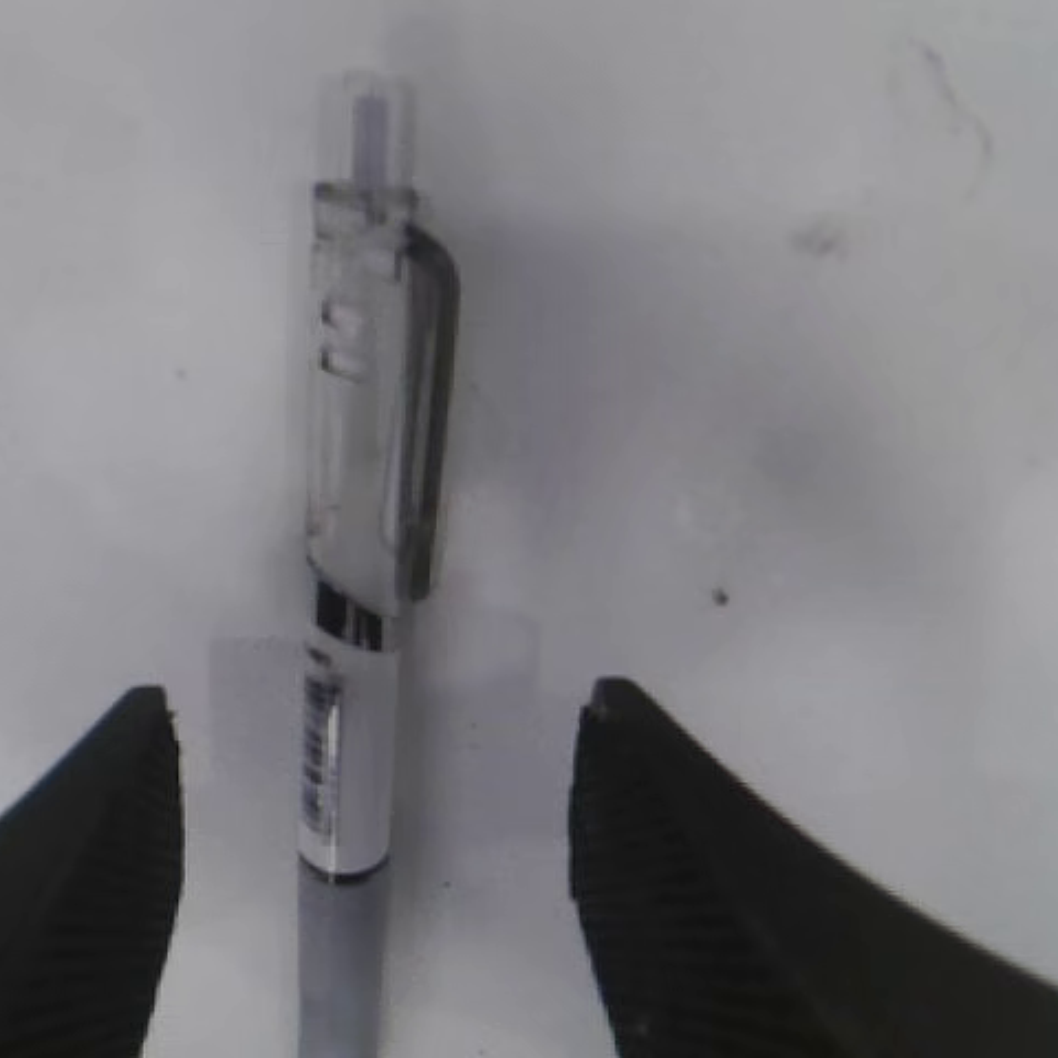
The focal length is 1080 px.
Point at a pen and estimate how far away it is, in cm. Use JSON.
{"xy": [384, 276], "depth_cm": 11.1}
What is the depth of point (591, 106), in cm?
11.3
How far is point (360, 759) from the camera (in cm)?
13.1
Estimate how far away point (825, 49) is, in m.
0.110
